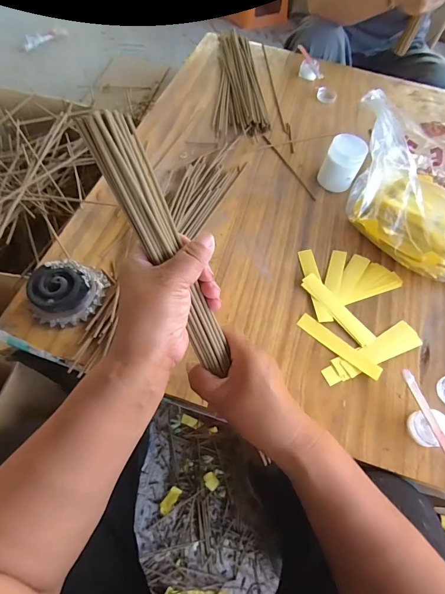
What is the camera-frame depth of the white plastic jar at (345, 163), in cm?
52.0
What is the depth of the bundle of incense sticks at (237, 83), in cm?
64.3
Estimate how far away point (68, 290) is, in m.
0.377
